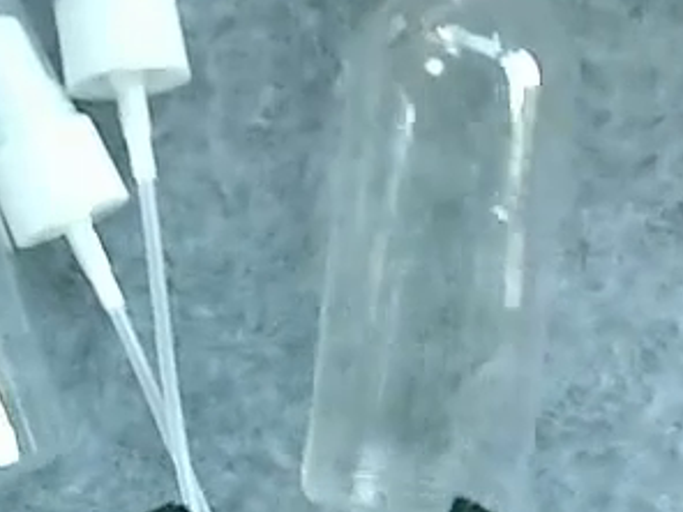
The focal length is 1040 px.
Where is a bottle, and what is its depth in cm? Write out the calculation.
Position in the image: (448, 187)
Edge pixels: (326, 197), (556, 215)
Size in pixels = sqrt((556 - 326)^2 + (215 - 197)^2) = 231 px
Real size: about 4.8 cm
Depth = focal length * real size / size in pixels = 1040 * 4.8 / 231 = 21.6 cm
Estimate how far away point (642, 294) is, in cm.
21.7
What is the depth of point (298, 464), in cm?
21.2
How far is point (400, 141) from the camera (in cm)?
20.9
